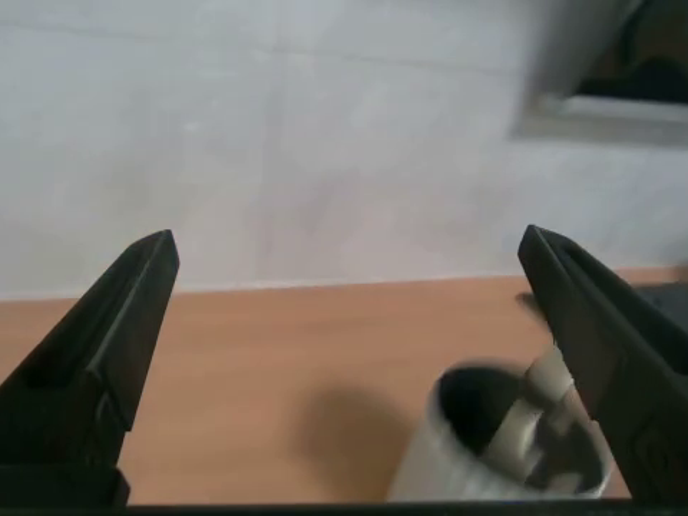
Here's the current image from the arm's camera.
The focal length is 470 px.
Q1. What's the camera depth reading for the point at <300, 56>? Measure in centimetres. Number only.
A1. 65.5

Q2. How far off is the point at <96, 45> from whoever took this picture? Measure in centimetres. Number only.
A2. 56.6

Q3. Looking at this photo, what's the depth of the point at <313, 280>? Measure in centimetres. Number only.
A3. 87.9

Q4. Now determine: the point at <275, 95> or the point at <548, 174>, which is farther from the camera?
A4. point at <548, 174>

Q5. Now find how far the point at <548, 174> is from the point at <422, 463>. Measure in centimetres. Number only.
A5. 71.7

